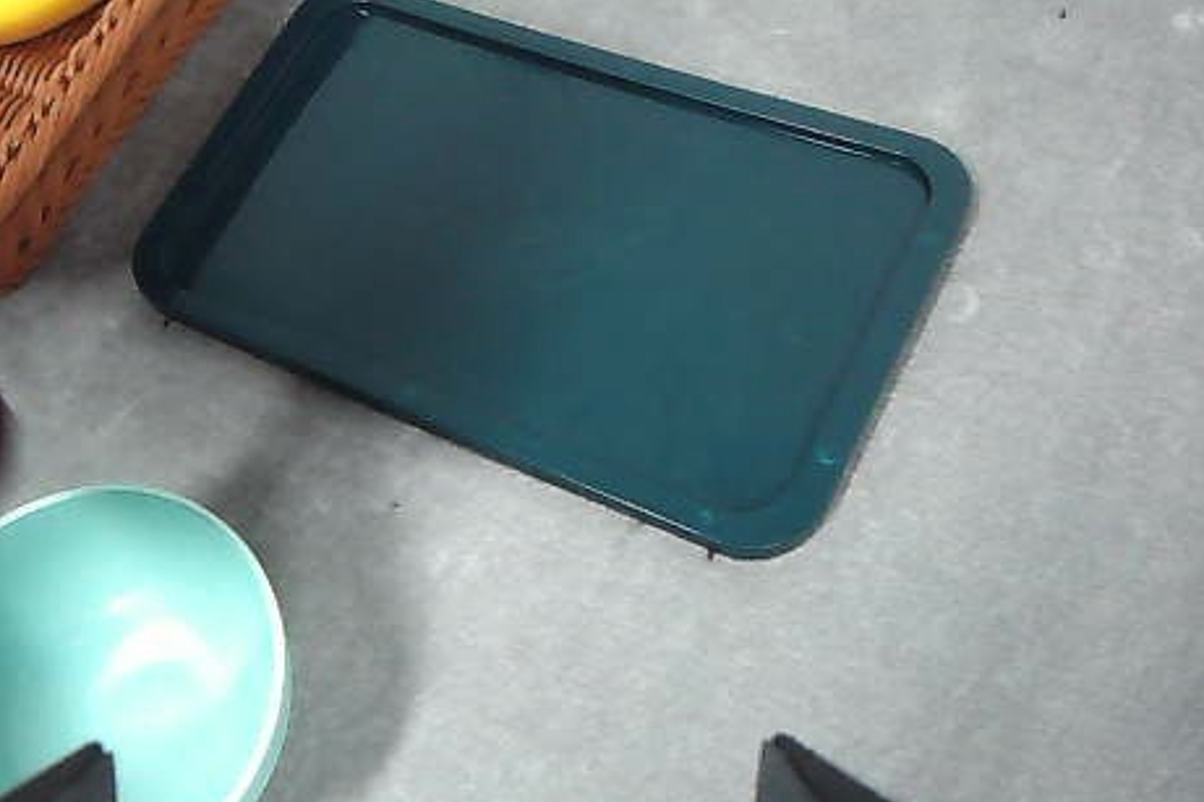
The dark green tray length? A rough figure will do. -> 271 mm
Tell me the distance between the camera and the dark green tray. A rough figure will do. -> 414 mm
